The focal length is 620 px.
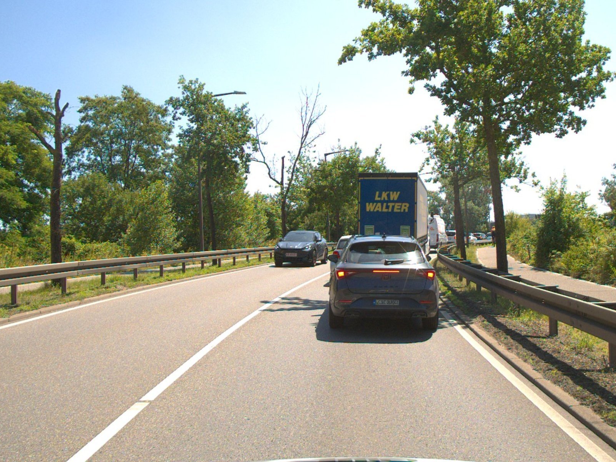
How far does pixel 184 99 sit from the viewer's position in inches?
1064

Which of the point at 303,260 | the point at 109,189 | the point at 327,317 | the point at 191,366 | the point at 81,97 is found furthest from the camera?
the point at 81,97

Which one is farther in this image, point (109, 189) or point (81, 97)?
point (81, 97)

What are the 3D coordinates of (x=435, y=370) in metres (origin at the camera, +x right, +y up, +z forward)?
(1.40, -1.46, 6.76)

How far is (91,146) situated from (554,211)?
38.6 meters

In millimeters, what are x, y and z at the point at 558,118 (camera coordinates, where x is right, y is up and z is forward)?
(6015, 2581, 14684)

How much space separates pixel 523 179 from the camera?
26.1 meters

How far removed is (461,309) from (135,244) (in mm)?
28406

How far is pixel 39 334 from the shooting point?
9.19 meters

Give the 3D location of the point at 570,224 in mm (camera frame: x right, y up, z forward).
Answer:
(9662, 227, 22514)

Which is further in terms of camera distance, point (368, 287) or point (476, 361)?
point (368, 287)

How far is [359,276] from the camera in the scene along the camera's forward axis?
29.7 feet

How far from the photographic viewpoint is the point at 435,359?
738 centimetres

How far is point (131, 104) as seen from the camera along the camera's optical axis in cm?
5350

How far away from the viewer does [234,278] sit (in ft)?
67.9

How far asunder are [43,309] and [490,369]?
829 cm

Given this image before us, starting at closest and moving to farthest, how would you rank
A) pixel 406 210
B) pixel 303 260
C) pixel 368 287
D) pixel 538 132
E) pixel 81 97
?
pixel 368 287, pixel 538 132, pixel 406 210, pixel 303 260, pixel 81 97

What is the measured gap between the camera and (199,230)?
1586 inches

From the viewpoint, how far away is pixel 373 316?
8975 millimetres

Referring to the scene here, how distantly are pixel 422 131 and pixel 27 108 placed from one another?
72.2ft

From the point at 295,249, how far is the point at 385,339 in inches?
789

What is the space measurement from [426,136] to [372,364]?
59.4 feet

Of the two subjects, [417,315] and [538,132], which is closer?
[417,315]
